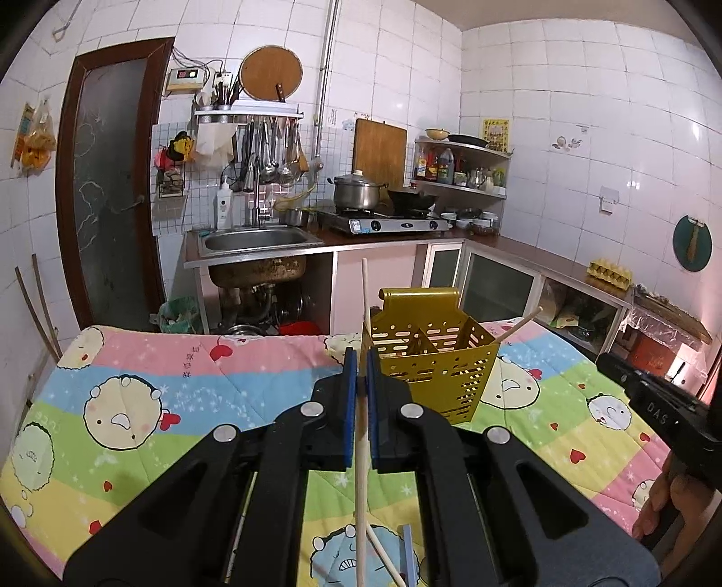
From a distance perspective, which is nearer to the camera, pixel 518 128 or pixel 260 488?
pixel 260 488

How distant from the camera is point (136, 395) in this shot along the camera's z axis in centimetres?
27.9

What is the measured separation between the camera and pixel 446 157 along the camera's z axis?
1.837 metres

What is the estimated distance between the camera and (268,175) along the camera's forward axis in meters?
1.294

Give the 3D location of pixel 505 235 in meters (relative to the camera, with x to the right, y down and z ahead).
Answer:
(1.116, -0.404, 1.931)

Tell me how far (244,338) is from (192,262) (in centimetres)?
55.8

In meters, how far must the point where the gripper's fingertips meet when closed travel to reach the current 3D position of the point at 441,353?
0.166

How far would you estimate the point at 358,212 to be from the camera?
1.397 meters

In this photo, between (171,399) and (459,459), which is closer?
(459,459)

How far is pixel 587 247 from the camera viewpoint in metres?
1.387

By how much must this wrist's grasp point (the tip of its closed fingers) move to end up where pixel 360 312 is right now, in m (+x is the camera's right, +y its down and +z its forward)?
(-0.003, 0.090, 1.294)

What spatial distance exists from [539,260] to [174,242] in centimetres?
202.1

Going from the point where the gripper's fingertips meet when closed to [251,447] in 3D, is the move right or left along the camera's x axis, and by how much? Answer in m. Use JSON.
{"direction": "left", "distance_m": 0.029}

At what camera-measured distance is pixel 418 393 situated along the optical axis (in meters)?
0.285

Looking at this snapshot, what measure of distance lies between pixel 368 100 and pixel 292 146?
646 millimetres

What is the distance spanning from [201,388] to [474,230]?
1.916 metres

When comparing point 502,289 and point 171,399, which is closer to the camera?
point 171,399

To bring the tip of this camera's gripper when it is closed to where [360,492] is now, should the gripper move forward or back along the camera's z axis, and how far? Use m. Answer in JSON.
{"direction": "back", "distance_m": 0.041}

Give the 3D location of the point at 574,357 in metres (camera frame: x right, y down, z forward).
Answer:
(0.433, 0.141, 0.430)

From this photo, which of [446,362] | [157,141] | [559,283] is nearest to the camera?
[446,362]

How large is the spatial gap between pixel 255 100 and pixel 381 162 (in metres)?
0.925

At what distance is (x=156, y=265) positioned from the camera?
3.971 feet

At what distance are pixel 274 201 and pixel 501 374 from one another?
1.384 metres

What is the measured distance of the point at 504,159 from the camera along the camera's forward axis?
177.1cm

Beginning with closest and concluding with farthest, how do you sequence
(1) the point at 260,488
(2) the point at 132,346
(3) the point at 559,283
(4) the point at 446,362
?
(1) the point at 260,488 < (4) the point at 446,362 < (2) the point at 132,346 < (3) the point at 559,283

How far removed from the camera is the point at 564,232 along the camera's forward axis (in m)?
1.519

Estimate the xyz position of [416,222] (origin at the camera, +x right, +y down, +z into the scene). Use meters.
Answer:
(0.302, -0.350, 1.463)
